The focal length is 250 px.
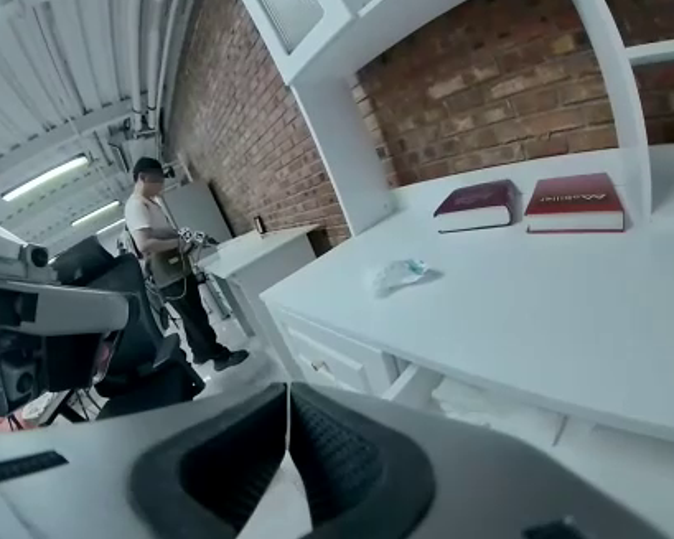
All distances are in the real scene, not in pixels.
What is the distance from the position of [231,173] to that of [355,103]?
1.520 meters

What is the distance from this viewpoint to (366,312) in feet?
1.267

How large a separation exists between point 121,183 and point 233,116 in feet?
11.204

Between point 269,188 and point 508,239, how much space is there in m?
1.508

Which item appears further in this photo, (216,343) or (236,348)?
(236,348)

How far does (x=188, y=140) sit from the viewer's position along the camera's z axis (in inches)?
88.67

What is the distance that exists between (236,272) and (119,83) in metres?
2.706

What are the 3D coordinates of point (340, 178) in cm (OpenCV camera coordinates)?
(1.6, -27.8, 74.5)

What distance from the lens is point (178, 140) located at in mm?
2482

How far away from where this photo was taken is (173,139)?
2592 mm

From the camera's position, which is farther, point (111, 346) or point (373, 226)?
point (373, 226)

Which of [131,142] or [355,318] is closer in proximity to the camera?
[355,318]

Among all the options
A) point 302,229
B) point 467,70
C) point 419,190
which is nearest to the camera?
point 467,70

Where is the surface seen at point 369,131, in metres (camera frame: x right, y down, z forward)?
(0.141, -0.526, 0.890)

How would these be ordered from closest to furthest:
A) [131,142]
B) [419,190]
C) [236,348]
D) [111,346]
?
[111,346]
[419,190]
[236,348]
[131,142]

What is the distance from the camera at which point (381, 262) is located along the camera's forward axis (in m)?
0.537

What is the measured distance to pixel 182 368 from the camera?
793mm

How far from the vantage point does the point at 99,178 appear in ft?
9.435

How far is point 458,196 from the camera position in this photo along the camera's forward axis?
0.601 meters

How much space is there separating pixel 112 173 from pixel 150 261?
11.320 feet

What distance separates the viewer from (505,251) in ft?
1.293

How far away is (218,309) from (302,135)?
2.124 meters

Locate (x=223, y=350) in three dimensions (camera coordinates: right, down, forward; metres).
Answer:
(-0.840, 0.625, 1.713)
